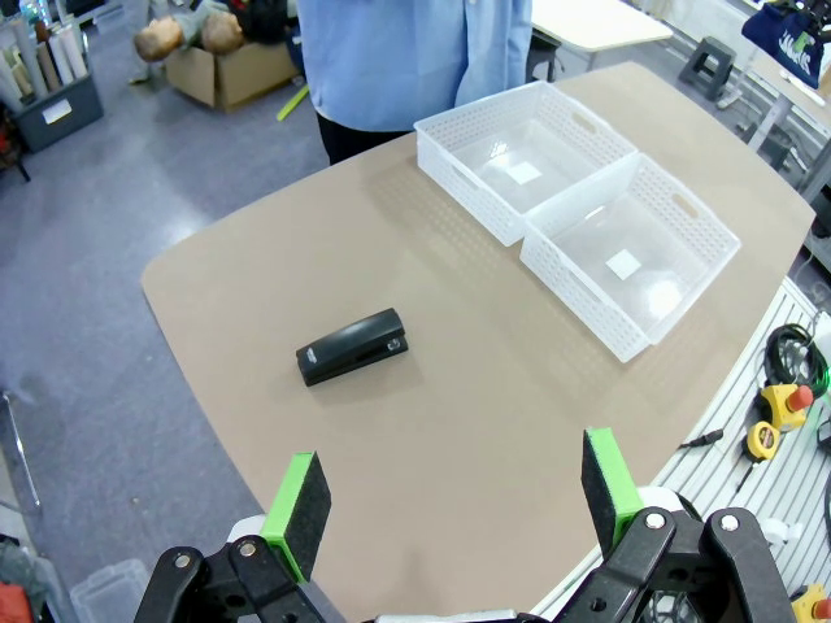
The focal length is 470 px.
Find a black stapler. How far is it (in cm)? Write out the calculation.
Position in the image: (370, 340)
Opposite edges: (299, 366), (403, 327)
Size in the image = √((403 - 299)² + (366 - 327)²) = 111 px
Real size ≈ 11.5 cm
Depth = focal length × real size / size in the image = 470 × 11.5 / 111 = 48.7 cm
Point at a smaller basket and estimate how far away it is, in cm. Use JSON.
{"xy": [625, 245], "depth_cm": 64.4}
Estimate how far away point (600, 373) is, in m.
0.536
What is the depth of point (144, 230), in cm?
172.4
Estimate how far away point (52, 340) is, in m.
1.424
